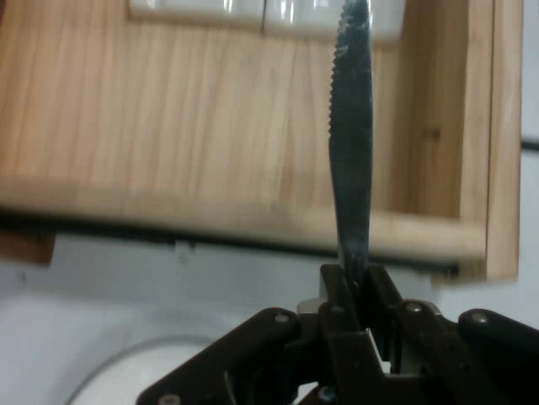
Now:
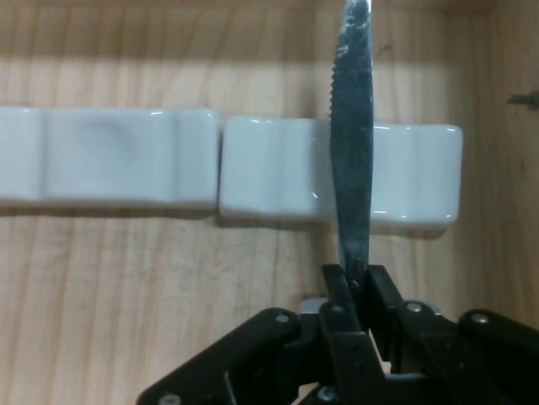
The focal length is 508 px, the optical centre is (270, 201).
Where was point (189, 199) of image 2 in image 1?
[247, 14]
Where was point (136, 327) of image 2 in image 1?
[211, 88]
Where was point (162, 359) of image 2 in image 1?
[225, 105]
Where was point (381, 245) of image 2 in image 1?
hidden
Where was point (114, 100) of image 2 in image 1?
out of view
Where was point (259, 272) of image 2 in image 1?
[284, 63]
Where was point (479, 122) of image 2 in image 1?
out of view
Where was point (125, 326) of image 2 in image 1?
[205, 87]
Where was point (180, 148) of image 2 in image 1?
out of view
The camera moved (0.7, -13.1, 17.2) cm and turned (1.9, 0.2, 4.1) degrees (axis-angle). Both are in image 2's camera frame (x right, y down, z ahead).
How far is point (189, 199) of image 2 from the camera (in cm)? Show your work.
Same point in image 1: (247, 14)
Lens distortion: small
Without the rotation = (247, 14) rotated by (-1.9, -0.2, -4.1) degrees = (233, 35)
Shift in y = 35 - 199 = -164 px
Pixels from centre = 35 - 201 = -166 px
Depth = (focal length * move down - pixels from centre * move ahead) / shift = (508 * (-13.1) - (-166) * 17.2) / (-164) = (-6654.8 - (-2855.2)) / (-164) = -3799.6 / (-164) = 23.2 cm
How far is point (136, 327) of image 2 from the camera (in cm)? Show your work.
Same point in image 1: (211, 88)
Lens distortion: small
Without the rotation = (211, 88) rotated by (-1.9, -0.2, -4.1) degrees = (202, 110)
Shift in y = 110 - 327 = -217 px
Pixels from centre = 110 - 201 = -91 px
Depth = (focal length * move down - pixels from centre * move ahead) / shift = (508 * (-13.1) - (-91) * 17.2) / (-217) = (-6654.8 - (-1565.2)) / (-217) = -5089.6 / (-217) = 23.5 cm
